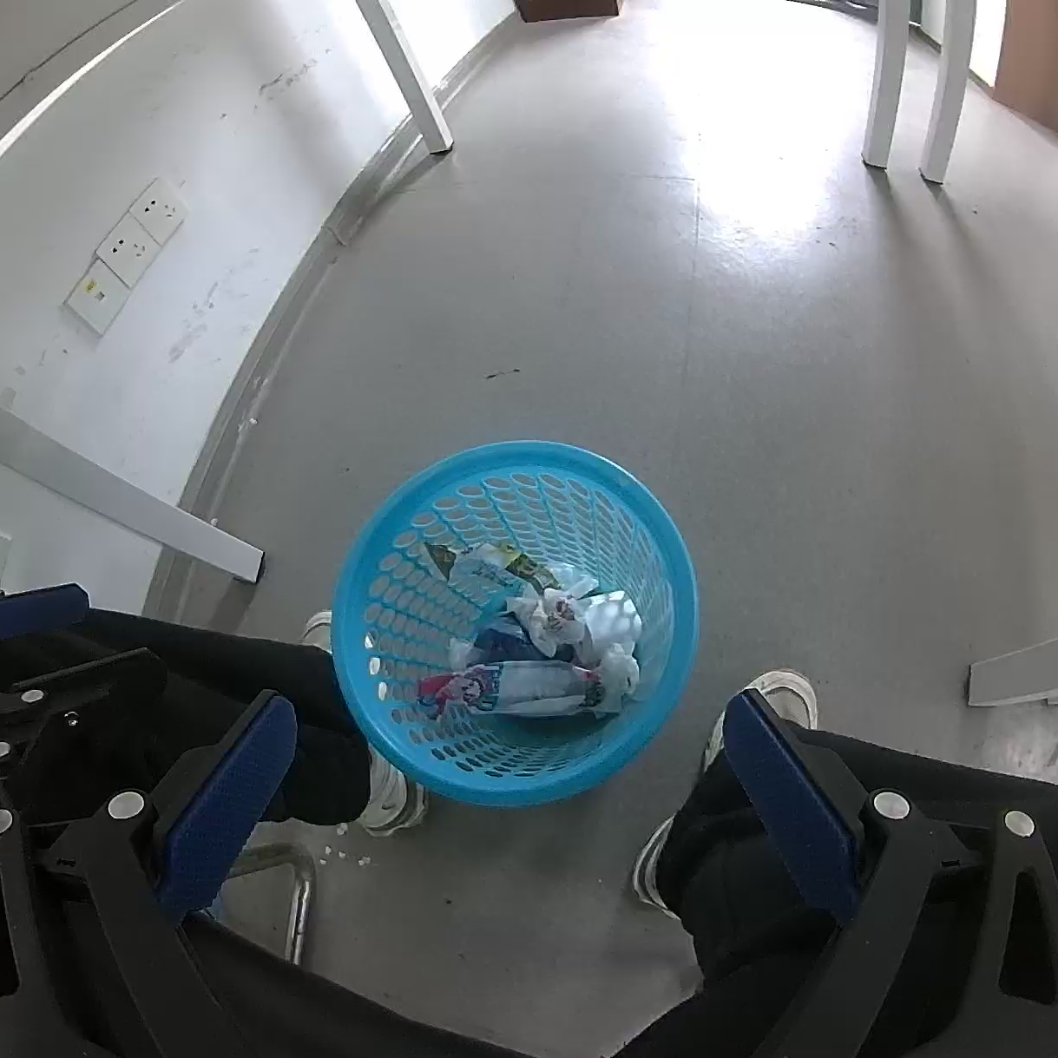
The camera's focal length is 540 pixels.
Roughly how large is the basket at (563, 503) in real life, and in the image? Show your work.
Physical span ≈ 27.0 cm
Edge pixels: (404, 771), (628, 473)
Span in pixels = √((628 − 404)² + (771 − 473)²) = 373 px
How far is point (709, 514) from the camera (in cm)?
61.9
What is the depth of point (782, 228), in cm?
73.3
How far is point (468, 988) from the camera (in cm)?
49.1
